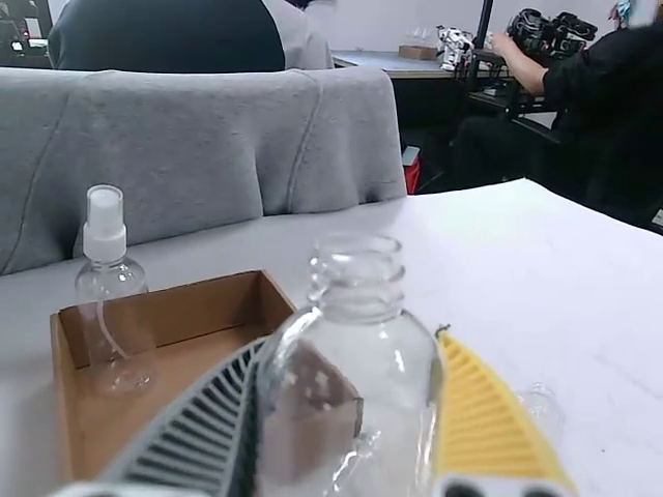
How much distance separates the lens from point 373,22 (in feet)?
8.947

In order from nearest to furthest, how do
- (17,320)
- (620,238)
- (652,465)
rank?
1. (652,465)
2. (17,320)
3. (620,238)

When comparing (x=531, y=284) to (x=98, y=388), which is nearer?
(x=98, y=388)

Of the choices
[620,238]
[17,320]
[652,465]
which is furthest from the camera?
[620,238]

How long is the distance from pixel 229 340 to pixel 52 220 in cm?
24.4

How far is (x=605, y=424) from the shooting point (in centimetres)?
36.0

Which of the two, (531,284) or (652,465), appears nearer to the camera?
(652,465)

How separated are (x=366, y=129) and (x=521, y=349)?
340mm

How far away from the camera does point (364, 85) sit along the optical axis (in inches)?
22.77

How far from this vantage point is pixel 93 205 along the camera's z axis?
30.4 cm

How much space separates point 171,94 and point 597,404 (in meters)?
0.484

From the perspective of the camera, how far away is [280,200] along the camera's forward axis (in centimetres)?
63.7

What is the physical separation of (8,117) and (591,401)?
1.787 feet

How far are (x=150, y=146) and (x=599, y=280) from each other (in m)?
0.525

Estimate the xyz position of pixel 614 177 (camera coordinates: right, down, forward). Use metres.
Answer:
(0.880, -0.226, 1.470)

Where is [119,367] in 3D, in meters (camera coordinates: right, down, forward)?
(-0.169, 0.092, 0.370)

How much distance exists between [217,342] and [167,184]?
0.734ft

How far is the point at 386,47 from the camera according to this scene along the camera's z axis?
2832 millimetres

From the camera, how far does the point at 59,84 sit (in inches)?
16.31

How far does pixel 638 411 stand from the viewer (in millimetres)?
370

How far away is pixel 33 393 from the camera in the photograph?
0.370 m

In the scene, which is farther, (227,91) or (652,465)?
(227,91)

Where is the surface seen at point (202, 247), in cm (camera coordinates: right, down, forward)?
(-15.9, -0.2, 56.7)
